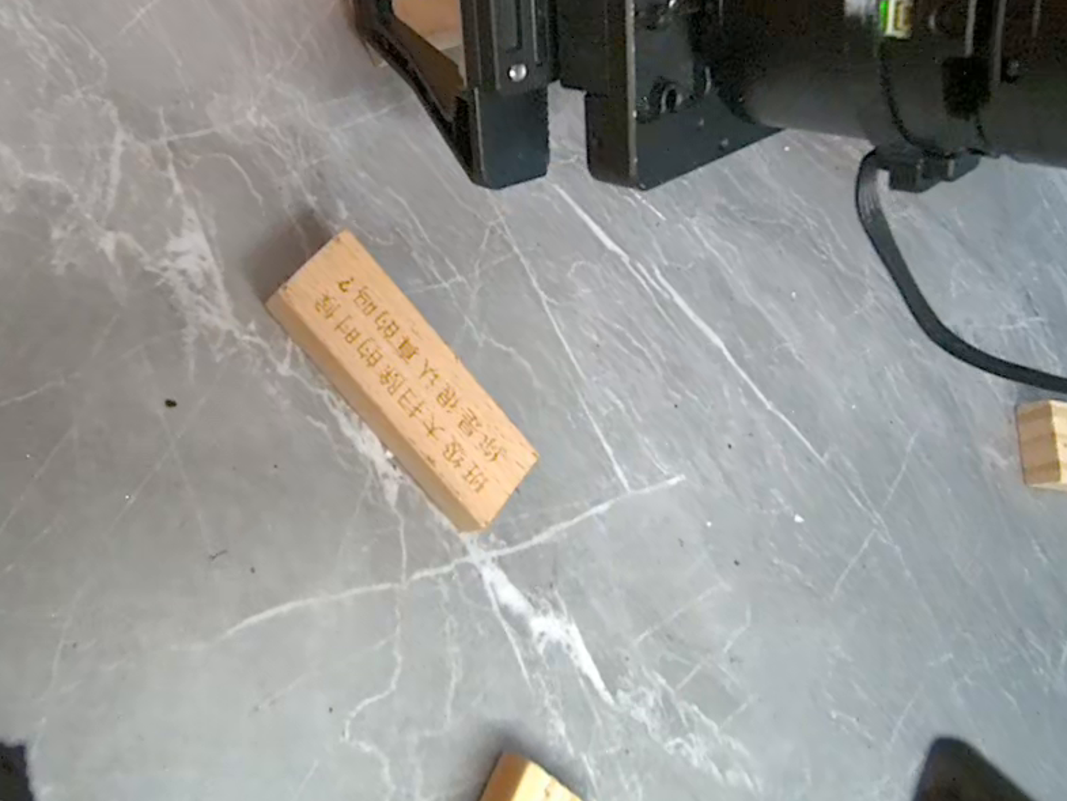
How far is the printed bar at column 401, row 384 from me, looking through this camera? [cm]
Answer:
22.8 cm
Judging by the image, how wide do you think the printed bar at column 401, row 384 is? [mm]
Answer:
28 mm
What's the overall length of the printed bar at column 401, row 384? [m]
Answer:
0.076 m
